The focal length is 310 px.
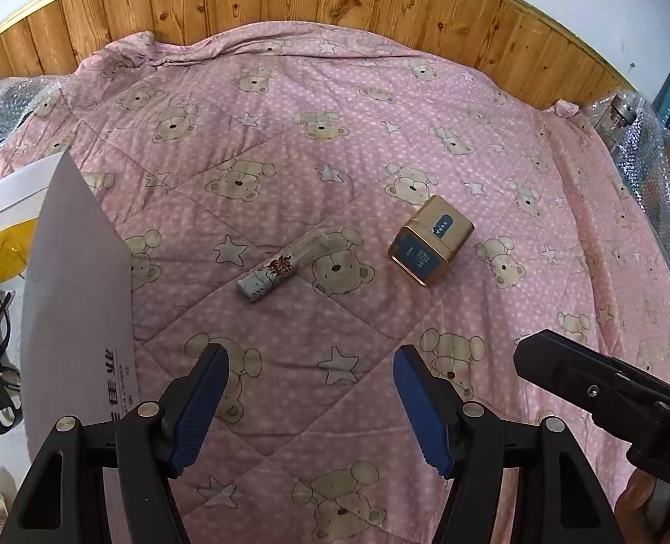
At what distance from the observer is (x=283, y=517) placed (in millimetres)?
151

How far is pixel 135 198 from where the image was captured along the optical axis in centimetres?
24.5

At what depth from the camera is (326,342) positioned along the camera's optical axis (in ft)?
0.708

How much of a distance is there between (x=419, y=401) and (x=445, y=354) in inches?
5.99

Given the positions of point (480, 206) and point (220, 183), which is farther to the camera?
point (480, 206)

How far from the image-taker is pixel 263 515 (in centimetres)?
15.0

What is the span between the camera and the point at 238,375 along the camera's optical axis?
0.193m

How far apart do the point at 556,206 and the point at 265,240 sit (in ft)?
1.320

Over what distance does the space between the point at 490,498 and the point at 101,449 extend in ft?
0.309

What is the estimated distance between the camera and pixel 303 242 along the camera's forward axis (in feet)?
0.824

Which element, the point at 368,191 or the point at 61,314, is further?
the point at 368,191

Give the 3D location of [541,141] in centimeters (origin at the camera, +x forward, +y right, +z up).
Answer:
(43.1, 39.0, 23.8)

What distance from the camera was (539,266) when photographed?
28.7 cm

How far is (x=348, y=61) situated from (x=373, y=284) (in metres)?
0.388

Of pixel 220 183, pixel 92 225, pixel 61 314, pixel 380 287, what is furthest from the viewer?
pixel 220 183

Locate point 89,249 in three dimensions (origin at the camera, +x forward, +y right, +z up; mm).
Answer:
(142, -149, 14)

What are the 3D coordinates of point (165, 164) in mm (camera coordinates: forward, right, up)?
(268, -176, 114)

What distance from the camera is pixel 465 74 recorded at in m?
0.422

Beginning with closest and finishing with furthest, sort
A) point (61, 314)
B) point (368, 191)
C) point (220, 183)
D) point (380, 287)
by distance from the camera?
point (61, 314)
point (380, 287)
point (220, 183)
point (368, 191)

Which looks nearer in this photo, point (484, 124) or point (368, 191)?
point (368, 191)

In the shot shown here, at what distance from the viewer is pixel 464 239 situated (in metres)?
0.226

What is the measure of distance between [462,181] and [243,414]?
0.325 meters

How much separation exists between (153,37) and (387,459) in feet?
2.072
